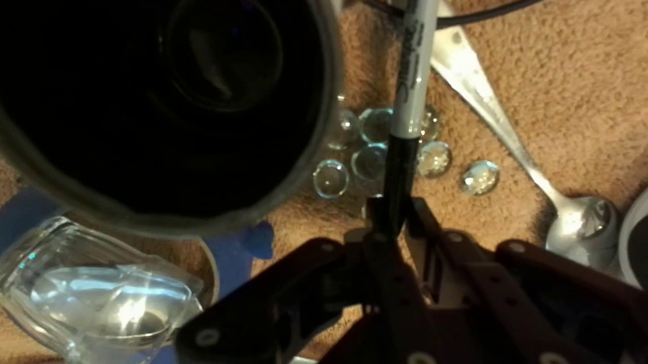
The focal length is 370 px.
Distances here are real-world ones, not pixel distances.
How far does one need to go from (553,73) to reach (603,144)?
1.88 inches

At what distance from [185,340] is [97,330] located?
0.283ft

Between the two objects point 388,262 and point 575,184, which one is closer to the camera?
point 388,262

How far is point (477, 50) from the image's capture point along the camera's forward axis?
0.156 meters

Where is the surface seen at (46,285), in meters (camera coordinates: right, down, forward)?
(-0.104, 0.038, 0.137)

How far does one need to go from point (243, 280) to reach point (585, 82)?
0.576ft

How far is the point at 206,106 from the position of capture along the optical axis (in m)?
0.155

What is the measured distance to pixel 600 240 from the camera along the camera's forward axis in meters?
0.194

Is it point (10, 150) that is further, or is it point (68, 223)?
point (68, 223)

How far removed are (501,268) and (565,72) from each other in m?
0.109

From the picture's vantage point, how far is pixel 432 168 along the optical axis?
175 mm

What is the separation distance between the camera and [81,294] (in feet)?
0.458

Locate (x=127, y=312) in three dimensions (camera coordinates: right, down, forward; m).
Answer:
(-0.078, 0.050, 0.145)

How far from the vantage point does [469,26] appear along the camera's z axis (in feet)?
0.497

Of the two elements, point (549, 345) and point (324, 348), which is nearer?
point (549, 345)

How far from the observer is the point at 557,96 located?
0.166m

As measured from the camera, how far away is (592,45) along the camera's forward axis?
0.158m
